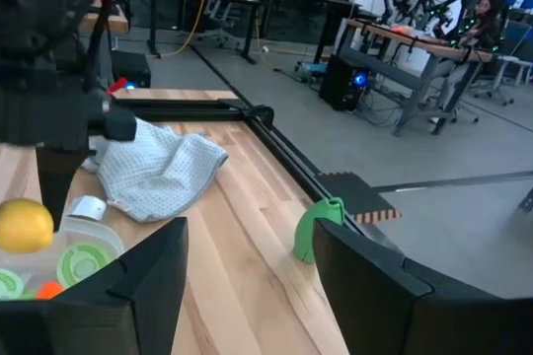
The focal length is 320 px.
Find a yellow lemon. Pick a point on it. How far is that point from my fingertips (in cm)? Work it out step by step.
Where the fingertips would meet: pixel (260, 231), depth ≈ 10.9 cm
Yellow lemon: pixel (23, 223), depth ≈ 23.6 cm
Forward = object depth - fingertip depth = 23.6 - 10.9 = 12.7 cm
Right of the fingertips ≈ -16.2 cm
Down from the fingertips ≈ 1.6 cm
Distance = sqrt(forward^2 + right^2 + down^2) = sqrt(12.7^2 + (-16.2)^2 + 1.6^2) = 20.6 cm
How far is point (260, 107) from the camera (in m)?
0.727
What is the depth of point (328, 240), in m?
0.094
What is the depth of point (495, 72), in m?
4.619
